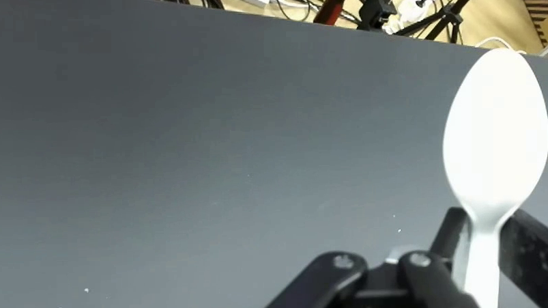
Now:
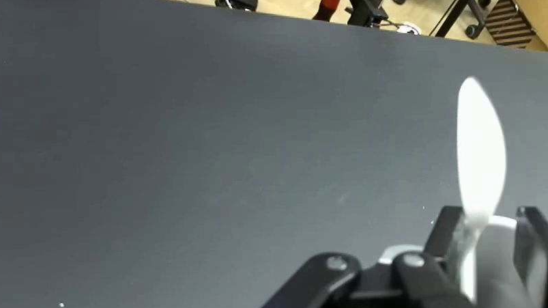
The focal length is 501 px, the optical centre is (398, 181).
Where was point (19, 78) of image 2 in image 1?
[60, 85]
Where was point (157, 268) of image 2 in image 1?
[164, 260]
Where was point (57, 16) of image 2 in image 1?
[93, 22]
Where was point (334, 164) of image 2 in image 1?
[321, 172]
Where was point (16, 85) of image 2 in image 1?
[57, 91]
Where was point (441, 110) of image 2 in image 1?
[429, 120]
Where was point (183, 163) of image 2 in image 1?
[191, 168]
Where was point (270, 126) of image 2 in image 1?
[269, 133]
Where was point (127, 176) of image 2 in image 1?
[145, 178]
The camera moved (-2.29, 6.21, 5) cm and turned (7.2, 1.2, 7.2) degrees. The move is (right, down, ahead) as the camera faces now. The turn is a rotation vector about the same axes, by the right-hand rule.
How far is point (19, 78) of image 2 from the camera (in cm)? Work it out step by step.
Same point in image 1: (60, 85)
Lens distortion: small
Corrected for the turn = (60, 85) rotated by (-7.2, -1.2, -7.2) degrees = (43, 192)
Parallax in y = 192 - 78 = 114 px
Pixels from centre = 192 - 181 = 11 px
Depth = (focal length · move down - pixels from centre · move ahead) / parallax = (501 · 6.21 - 11 · 5) / 114 = (3111.21 - 55) / 114 = 3056.21 / 114 = 26.8 cm
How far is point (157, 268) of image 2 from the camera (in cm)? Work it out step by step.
Same point in image 1: (164, 260)
Lens distortion: small
Corrected for the turn = (164, 260) rotated by (-7.2, -1.2, -7.2) degrees = (160, 358)
Parallax in y = 358 - 268 = 90 px
Pixels from centre = 358 - 181 = 177 px
Depth = (focal length · move down - pixels from centre · move ahead) / parallax = (501 · 6.21 - 177 · 5) / 90 = (3111.21 - 885) / 90 = 2226.21 / 90 = 24.7 cm
